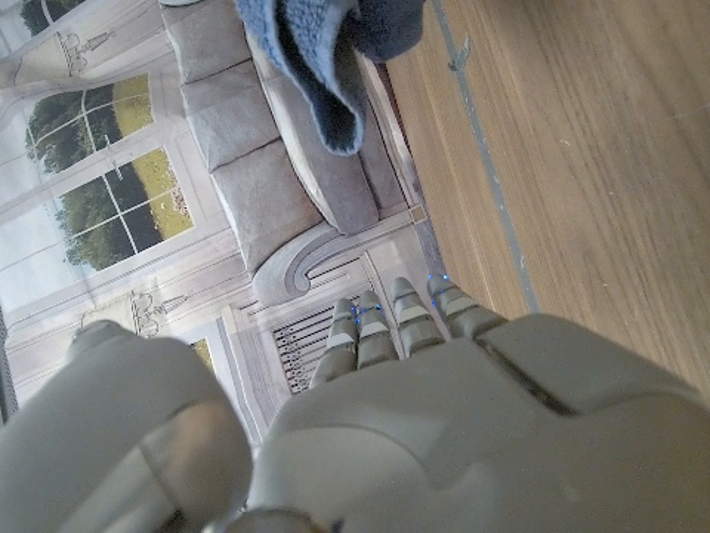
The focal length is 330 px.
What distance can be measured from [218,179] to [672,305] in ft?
1.985

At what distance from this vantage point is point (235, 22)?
26.17 inches

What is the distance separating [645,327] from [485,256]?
0.203 metres

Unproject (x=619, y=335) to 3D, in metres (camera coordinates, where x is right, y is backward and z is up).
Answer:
(0.155, -0.205, -0.038)

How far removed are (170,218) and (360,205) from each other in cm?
35.3

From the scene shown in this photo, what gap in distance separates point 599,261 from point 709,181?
75 mm

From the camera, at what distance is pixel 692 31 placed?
0.132 m

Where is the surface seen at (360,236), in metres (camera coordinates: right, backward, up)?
(0.007, -0.582, 0.048)

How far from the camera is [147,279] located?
1.940 ft

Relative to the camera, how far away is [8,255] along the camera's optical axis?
582mm

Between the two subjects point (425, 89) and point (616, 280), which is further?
point (425, 89)

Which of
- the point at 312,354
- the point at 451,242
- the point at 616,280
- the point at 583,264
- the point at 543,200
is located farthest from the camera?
the point at 312,354

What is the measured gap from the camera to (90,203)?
587 mm

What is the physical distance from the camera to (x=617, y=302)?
0.200m

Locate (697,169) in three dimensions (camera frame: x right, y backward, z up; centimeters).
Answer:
(13.2, -14.1, 3.4)

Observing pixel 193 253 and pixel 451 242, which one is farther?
pixel 193 253

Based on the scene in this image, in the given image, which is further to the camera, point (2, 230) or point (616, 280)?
point (2, 230)

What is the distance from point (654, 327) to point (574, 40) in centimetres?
14.2

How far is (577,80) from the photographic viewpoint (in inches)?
7.48

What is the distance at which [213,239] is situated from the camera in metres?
0.593

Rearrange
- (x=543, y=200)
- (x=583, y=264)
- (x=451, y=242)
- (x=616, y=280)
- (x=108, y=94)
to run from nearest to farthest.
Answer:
(x=616, y=280)
(x=583, y=264)
(x=543, y=200)
(x=451, y=242)
(x=108, y=94)

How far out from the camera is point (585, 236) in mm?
215

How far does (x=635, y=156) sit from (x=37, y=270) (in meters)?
0.845
